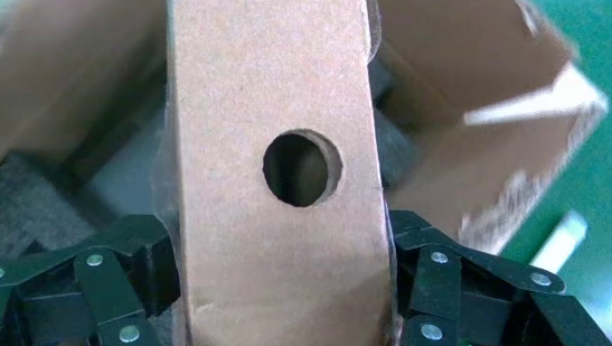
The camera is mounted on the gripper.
### Tell me which of pixel (x=404, y=61) and pixel (x=102, y=34) sits nearer to the lens.
Pixel (x=102, y=34)

### What's the front-to-back distance from pixel (x=133, y=29) to pixel (x=564, y=225), relative to the camera? No need to be exact.
23 cm

### Depth reading at pixel (x=219, y=308)? No need to be exact.
11 cm

### What depth would a depth sensor at the camera report for pixel (x=252, y=245)? No need to be exact.
11 cm

### what depth is pixel (x=278, y=339) at
No need to be exact.
11 cm

